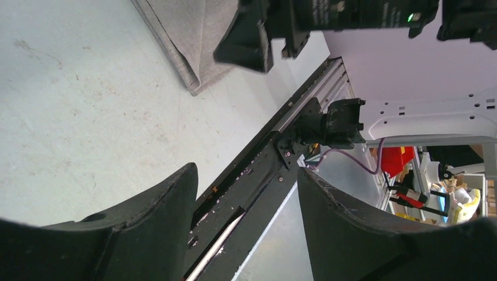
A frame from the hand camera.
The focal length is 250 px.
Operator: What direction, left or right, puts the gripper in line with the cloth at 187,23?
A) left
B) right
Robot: A
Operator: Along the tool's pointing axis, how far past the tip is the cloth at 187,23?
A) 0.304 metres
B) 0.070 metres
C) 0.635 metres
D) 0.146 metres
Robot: A
